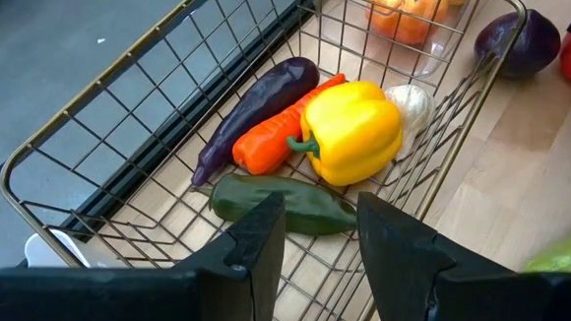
**Question:** Does the hand have to go higher or lower in its camera image to point at the dark green vegetable?
**Answer:** down

**Question:** What's the lateral misalignment of the carrot relative to the jaws (centimetres)? Round it.
**Answer:** 3cm left

**Question:** The eggplant: how far in front of the fingers, along the direction the hand points (centimetres)? Round it.
**Answer:** 20cm

**Question:** What's the z-distance of the yellow pepper from the camera (centimetres)? Round it.
**Answer:** 24cm

**Question:** By how much should the gripper move forward to bring its tips level with the dark green vegetable (centimetres)? Round it.
**Answer:** 13cm

**Question:** How far ahead of the fingertips, in the direction they point, is the carrot (centimetres)? Round it.
**Answer:** 17cm

**Question:** What lateral correction lines the TCP up with the eggplant (centimetres)? Round it.
**Answer:** 5cm left

